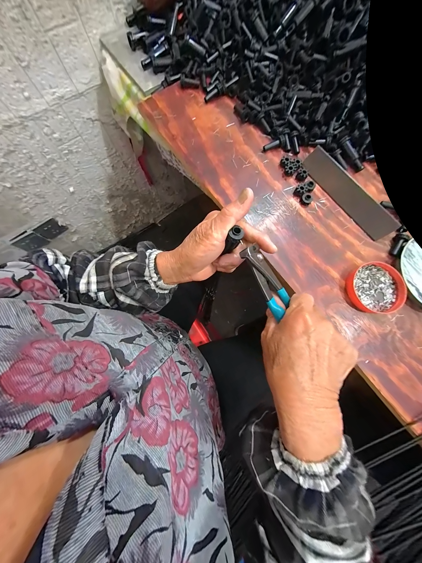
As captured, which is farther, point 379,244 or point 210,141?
point 210,141

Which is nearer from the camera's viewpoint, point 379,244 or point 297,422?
point 297,422

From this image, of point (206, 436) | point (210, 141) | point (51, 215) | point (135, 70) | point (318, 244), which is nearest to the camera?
point (206, 436)

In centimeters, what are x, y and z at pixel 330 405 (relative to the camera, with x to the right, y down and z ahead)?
(10.3, 10.7, 16.1)

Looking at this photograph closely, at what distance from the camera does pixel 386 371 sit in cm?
28.3

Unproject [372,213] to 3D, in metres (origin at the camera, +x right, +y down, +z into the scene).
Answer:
(0.272, -0.115, 0.316)

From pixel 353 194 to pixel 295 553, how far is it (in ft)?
1.454

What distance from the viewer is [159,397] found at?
18.5 centimetres

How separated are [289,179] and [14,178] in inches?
30.04

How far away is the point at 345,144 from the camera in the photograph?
33.4 cm

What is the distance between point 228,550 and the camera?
15.6 centimetres

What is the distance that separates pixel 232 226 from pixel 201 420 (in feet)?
0.777

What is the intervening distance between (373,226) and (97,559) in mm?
462

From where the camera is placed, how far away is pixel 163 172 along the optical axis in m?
0.862

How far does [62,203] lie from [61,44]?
1.409 feet

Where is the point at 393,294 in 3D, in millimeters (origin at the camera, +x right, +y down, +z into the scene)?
(295, 22, 302)

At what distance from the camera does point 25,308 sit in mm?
156

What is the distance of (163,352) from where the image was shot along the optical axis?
0.770ft

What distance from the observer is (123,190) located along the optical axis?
82.0cm

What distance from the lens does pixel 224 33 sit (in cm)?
38.1

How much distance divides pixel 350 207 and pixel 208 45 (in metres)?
0.436

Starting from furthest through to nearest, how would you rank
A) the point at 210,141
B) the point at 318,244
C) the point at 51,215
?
1. the point at 51,215
2. the point at 210,141
3. the point at 318,244

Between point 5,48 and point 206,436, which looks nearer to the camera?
point 206,436
